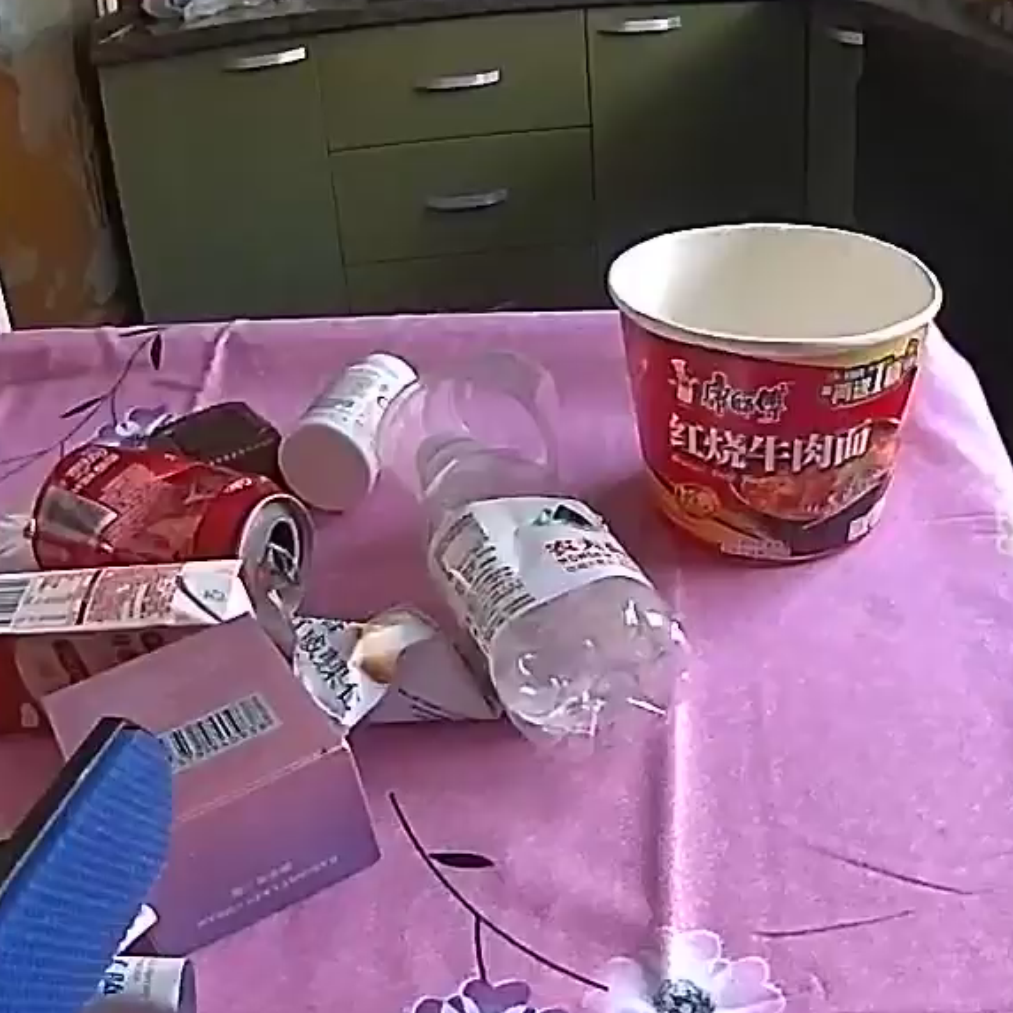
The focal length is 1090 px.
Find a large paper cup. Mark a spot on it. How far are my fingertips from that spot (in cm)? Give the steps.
Where the fingertips would meet: pixel (609, 735), depth ~ 12.9 cm
Large paper cup: pixel (764, 468), depth ~ 41.9 cm
Ahead = object depth - fingertip depth = 41.9 - 12.9 = 29.0 cm
Right of the fingertips ~ 6.2 cm
Down from the fingertips ~ -2.4 cm
Distance = sqrt(ahead**2 + right**2 + down**2) = sqrt(29.0**2 + 6.2**2 + (-2.4)**2) = 29.8 cm
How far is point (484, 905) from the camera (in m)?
0.302
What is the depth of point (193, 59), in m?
1.735
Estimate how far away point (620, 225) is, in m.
1.992
